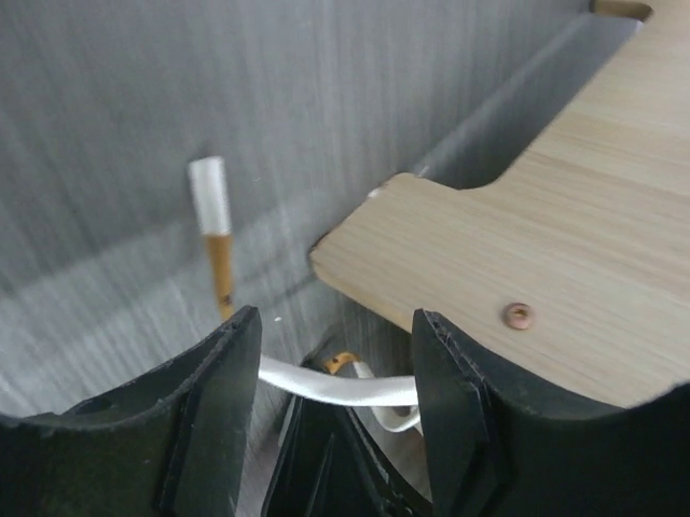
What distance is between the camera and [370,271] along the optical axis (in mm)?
207

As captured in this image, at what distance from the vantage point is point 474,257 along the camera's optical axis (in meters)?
0.20

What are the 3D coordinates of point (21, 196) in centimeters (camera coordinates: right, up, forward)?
(-8.7, 1.7, 12.6)

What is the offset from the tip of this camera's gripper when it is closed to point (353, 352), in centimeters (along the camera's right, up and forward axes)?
(0.6, -4.1, 14.4)

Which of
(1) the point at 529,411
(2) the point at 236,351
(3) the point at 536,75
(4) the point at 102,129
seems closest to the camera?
(1) the point at 529,411

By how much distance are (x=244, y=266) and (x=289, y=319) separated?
49 mm

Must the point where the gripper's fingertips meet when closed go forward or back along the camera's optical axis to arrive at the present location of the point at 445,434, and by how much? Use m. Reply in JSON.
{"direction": "back", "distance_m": 0.047}

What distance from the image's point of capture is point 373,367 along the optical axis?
327 mm

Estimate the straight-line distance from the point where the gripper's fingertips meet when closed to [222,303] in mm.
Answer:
67

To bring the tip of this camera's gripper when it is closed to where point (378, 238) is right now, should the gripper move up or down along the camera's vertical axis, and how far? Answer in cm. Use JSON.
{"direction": "up", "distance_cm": 2.8}

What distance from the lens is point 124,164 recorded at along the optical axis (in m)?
0.14

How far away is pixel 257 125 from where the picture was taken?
6.81 inches

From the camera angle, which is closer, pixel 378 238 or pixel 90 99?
pixel 90 99

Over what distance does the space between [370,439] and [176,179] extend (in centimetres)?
16.8

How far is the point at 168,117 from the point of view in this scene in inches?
5.79

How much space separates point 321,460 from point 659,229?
0.619 ft

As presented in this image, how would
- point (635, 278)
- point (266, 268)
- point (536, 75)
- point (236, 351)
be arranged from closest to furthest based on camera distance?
1. point (236, 351)
2. point (635, 278)
3. point (266, 268)
4. point (536, 75)

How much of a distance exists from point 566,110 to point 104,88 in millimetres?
238

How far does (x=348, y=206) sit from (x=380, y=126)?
0.04 meters

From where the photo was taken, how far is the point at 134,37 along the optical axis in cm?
13.0

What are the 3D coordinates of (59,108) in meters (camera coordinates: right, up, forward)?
(-0.076, 0.040, 0.124)

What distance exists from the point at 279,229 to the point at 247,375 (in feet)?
0.30

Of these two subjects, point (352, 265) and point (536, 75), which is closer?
point (352, 265)

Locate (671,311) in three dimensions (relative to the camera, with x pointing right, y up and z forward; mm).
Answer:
(118, -19, 166)

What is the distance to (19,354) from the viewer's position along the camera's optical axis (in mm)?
142

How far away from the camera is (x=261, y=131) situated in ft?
0.58

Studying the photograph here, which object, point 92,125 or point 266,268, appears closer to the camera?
point 92,125
